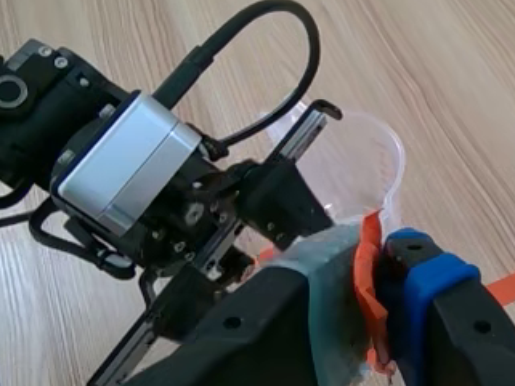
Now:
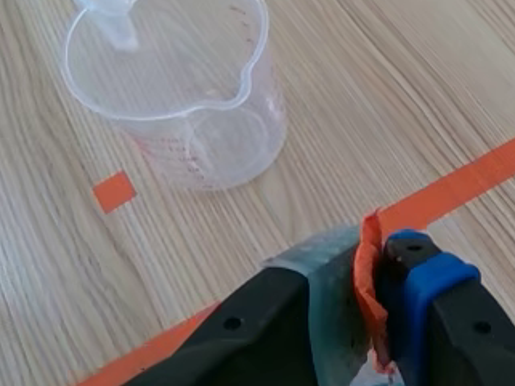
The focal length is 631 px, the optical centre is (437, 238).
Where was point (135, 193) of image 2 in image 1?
hidden
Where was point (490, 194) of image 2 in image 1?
out of view
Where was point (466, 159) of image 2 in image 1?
out of view
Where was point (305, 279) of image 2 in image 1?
on the gripper
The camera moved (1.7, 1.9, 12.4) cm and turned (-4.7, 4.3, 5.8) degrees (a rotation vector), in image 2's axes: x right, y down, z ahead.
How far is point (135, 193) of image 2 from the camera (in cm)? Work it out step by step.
In image 1: hidden, so can't triangulate
Depth ≈ 34.7 cm
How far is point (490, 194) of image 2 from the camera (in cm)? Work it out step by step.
In image 1: out of view, so can't triangulate
Depth ≈ 34.0 cm
